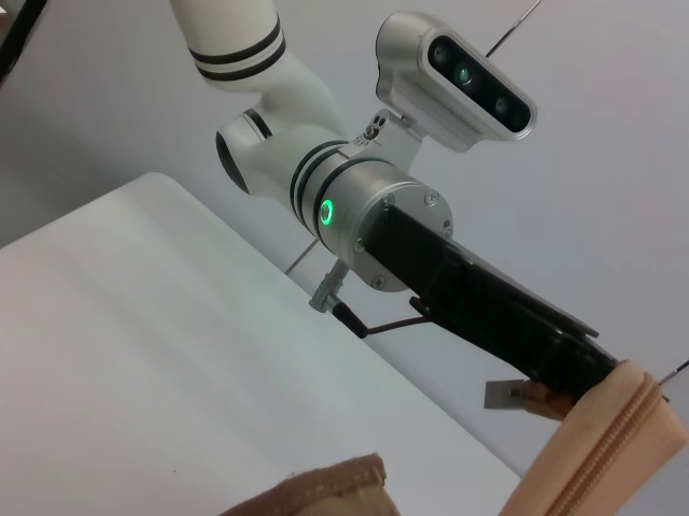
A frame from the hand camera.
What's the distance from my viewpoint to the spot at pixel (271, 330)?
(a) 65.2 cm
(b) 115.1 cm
(a)
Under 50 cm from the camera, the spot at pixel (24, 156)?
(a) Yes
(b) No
(b)
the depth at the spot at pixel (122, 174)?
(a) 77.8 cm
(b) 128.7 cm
(a)
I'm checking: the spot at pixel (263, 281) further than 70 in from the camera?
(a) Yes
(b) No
(b)
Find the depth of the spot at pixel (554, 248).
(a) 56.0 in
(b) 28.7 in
(b)
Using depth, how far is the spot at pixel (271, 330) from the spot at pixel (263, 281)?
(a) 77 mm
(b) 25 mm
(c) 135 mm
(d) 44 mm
(a)
